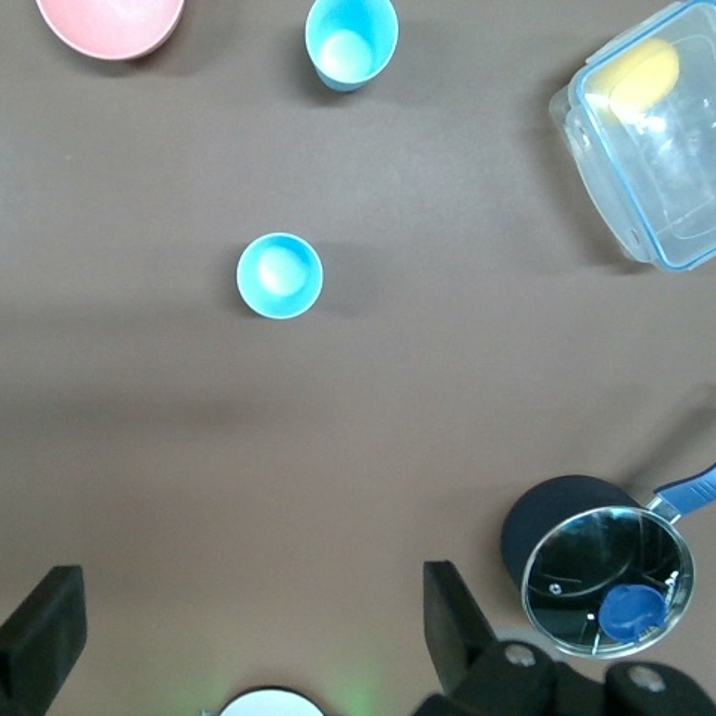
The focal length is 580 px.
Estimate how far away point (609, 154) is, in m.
0.50
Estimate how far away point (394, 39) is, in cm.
49.3
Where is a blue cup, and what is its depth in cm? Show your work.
Pixel: (348, 33)
Endpoints: (306, 46), (396, 46)
Size in pixels = 396 − 306 = 90 px
Actual size ≈ 8.0 cm
Distance from the camera = focal length × actual size / size in pixels = 580 × 8.0 / 90 = 51.6 cm
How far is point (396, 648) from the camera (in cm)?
70.0
